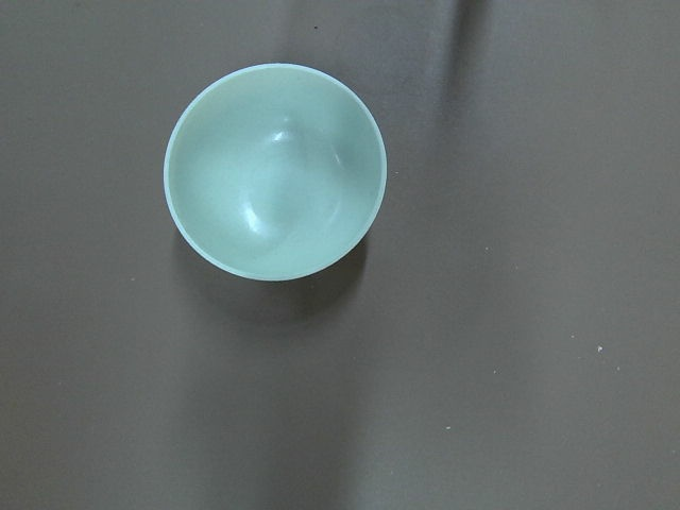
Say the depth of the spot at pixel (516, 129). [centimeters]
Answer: ~35.2 centimeters
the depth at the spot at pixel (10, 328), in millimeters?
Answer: ~346 millimeters
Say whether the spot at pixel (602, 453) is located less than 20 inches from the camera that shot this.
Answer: Yes
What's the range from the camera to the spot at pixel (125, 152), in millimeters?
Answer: ~359 millimeters
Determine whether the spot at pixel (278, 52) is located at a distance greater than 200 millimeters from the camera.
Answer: Yes
